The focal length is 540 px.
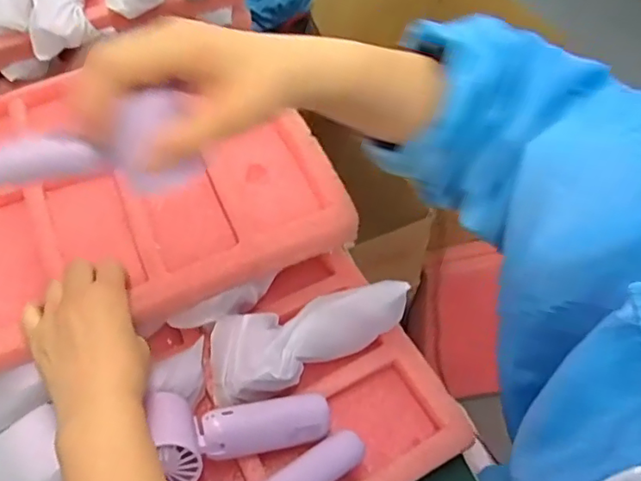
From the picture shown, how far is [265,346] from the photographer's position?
0.420m

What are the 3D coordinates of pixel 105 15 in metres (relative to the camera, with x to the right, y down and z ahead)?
(-0.274, -0.286, 0.661)

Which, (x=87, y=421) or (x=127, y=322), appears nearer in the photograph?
(x=87, y=421)

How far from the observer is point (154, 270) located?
1.423 feet

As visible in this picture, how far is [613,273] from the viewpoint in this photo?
0.305 metres

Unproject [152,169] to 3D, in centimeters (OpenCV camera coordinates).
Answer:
(-9.5, -4.0, 29.4)

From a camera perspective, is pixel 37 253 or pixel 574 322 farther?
pixel 37 253

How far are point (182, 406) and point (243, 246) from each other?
0.137 metres

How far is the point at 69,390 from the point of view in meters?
0.306

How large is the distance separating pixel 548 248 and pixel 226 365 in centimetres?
24.4

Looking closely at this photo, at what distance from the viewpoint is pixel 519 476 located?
1.128 feet

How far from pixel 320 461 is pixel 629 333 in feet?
0.720

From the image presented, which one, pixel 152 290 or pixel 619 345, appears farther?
pixel 152 290

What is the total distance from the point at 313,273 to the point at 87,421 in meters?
0.273

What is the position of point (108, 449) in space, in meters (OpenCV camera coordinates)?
(-0.118, 0.116, 0.282)

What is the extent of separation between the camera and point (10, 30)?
2.073 ft

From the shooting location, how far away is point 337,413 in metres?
0.451

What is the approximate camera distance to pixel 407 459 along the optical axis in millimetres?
420

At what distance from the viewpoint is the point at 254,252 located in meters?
0.442

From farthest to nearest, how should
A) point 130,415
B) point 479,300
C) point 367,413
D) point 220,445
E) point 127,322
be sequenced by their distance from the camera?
point 479,300, point 367,413, point 220,445, point 127,322, point 130,415

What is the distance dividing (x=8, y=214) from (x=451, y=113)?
364mm

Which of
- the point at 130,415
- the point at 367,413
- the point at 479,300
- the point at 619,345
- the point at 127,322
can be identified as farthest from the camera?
the point at 479,300

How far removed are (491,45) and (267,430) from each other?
0.312 m
